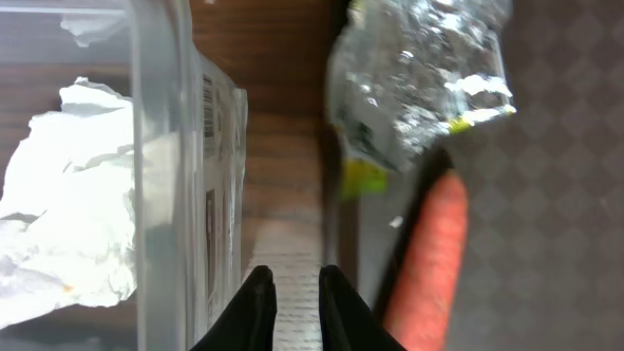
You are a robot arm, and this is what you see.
If the image were spun half a turn in its own plane, would the wrapper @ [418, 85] lie to the right or left of the white tissue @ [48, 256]?

Left

If the white tissue were moved slightly rightward in the frame, would it get farther from the wrapper in the image?

No

Is the carrot more or less of a hazard to an arm working on the right side of the view than to one on the left?

More

In a horizontally flipped, selfie-style version of this photo, is the carrot on the right or left?

Left

